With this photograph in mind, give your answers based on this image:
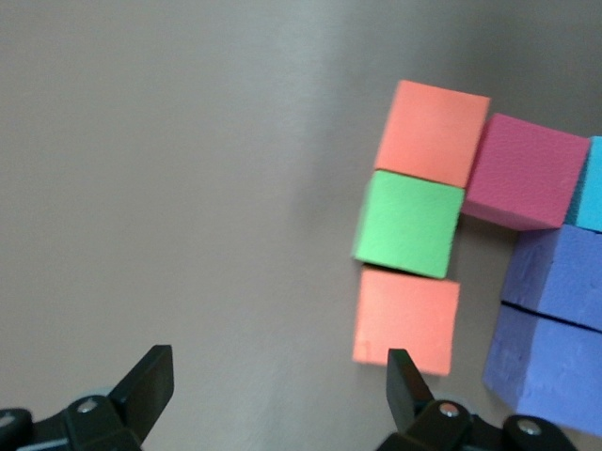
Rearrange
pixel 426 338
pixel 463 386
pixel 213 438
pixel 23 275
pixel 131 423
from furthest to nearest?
pixel 23 275 → pixel 213 438 → pixel 463 386 → pixel 426 338 → pixel 131 423

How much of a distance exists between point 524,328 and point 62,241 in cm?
38.7

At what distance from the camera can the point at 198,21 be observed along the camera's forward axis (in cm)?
32.6

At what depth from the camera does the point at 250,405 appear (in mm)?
307

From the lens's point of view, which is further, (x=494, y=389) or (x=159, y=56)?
(x=159, y=56)

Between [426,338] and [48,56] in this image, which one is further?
[48,56]

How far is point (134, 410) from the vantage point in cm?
11.6

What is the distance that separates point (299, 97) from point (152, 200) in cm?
15.8

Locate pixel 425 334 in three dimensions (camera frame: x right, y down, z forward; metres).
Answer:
(0.078, 0.068, 0.234)

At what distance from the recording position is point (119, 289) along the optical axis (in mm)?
326

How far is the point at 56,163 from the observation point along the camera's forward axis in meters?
0.34

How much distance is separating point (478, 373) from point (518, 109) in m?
0.21

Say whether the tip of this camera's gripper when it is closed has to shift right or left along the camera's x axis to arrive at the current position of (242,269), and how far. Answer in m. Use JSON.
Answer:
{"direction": "left", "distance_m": 0.042}

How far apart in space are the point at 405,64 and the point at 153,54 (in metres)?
0.23

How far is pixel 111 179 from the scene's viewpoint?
331mm

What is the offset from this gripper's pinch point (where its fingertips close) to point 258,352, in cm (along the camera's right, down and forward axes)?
(-2.8, 4.2, 14.4)

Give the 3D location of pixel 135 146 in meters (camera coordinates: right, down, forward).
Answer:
(-0.152, -0.076, 0.329)

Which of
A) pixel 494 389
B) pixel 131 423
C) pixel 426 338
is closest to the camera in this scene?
pixel 131 423

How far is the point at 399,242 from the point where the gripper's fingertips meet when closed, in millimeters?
118

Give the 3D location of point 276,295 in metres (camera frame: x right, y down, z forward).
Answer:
(-0.024, 0.056, 0.308)

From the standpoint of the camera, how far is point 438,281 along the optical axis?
23.6 cm

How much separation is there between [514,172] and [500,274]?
0.302ft

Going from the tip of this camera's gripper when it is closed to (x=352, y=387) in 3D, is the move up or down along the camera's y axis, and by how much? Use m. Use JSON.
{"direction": "down", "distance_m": 0.067}

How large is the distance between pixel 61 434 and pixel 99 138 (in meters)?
0.30

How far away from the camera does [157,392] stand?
0.441 ft

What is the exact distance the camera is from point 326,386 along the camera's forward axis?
0.30 m

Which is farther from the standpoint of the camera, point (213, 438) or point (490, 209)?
point (213, 438)
